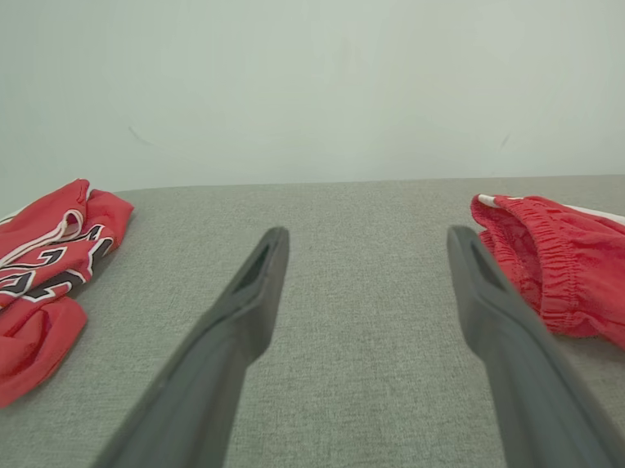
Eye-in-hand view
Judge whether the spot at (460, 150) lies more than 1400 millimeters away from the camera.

no

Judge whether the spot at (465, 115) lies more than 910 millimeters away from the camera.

no

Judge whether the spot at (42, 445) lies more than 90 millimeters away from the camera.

yes

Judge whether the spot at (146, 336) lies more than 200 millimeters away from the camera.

yes

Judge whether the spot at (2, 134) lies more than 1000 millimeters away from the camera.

no

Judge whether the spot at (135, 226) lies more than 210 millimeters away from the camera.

yes

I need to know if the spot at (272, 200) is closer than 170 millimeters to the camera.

no

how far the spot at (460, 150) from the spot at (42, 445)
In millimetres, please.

582 millimeters

